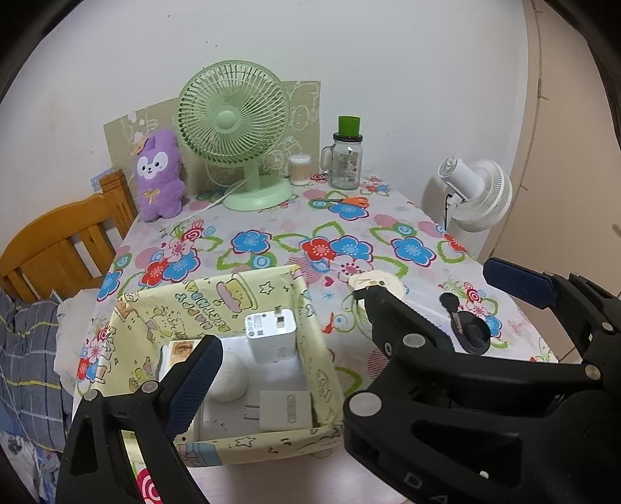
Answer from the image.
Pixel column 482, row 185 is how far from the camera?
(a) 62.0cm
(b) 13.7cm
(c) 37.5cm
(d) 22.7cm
a
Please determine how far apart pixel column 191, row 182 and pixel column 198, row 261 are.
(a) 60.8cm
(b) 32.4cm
b
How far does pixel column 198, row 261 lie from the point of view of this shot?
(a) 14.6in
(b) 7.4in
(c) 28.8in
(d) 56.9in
a
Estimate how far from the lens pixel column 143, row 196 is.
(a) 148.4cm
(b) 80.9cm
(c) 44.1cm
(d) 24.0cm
c
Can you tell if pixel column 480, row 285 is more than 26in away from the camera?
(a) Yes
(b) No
b
